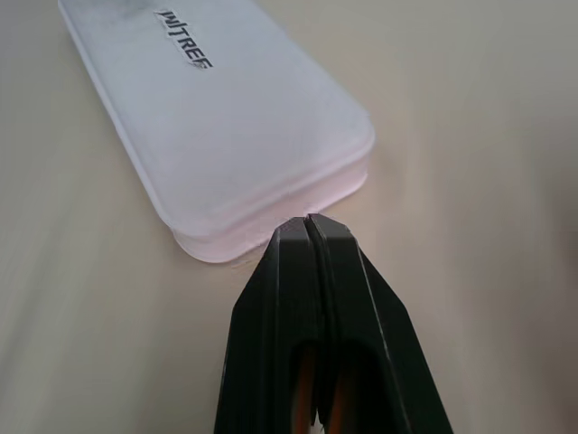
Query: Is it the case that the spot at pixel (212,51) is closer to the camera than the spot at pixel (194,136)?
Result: no
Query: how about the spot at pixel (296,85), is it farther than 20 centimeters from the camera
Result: no
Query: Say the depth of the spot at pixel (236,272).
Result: 11 centimeters
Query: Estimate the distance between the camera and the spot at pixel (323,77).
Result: 13 centimeters
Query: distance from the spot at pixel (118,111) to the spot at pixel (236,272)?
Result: 7 centimeters
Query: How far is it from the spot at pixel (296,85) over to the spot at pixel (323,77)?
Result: 1 centimeter
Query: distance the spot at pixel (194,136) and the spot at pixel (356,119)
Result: 5 centimeters
